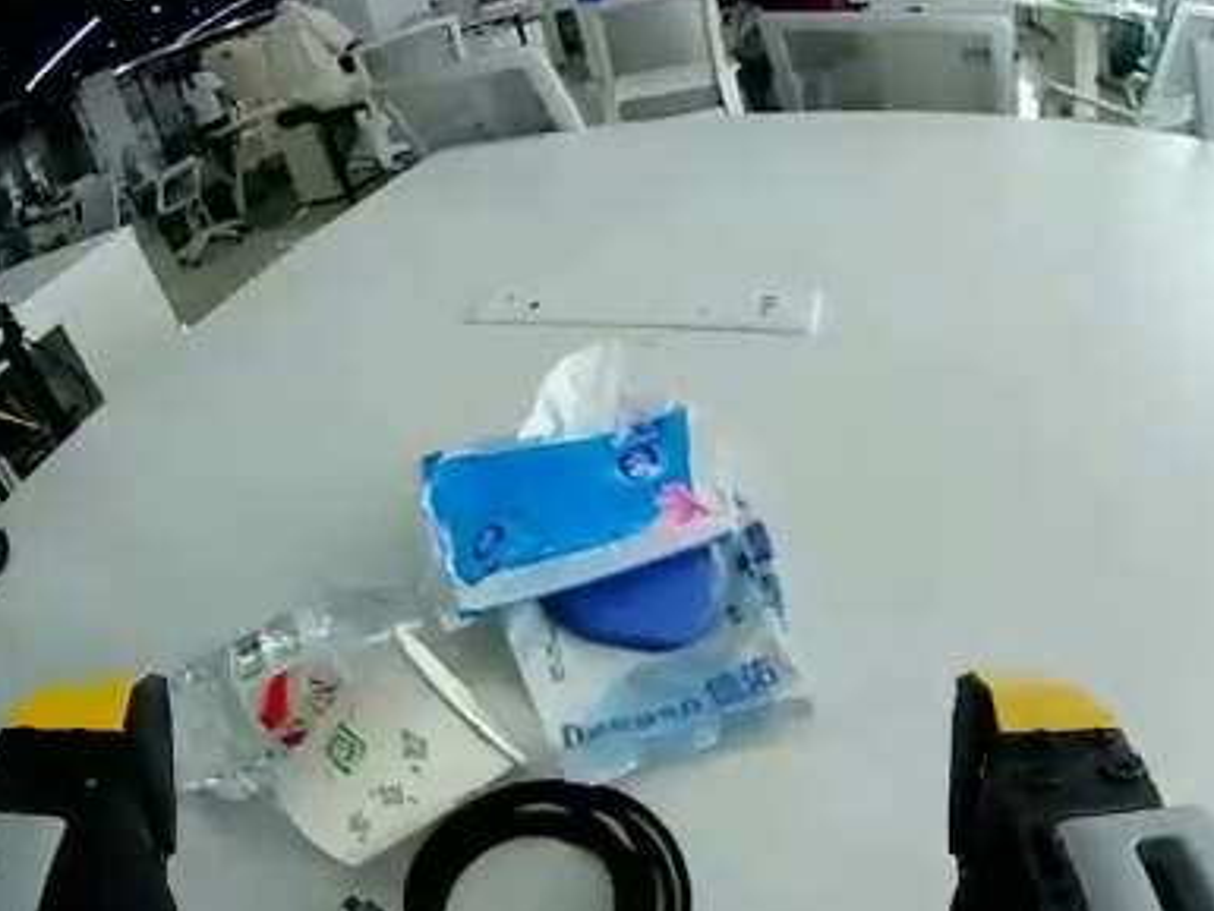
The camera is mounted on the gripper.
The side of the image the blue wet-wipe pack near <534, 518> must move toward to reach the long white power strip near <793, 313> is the right.
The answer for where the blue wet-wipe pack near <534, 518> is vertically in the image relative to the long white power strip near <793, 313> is down.
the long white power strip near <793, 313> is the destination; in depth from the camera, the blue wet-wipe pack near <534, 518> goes farther
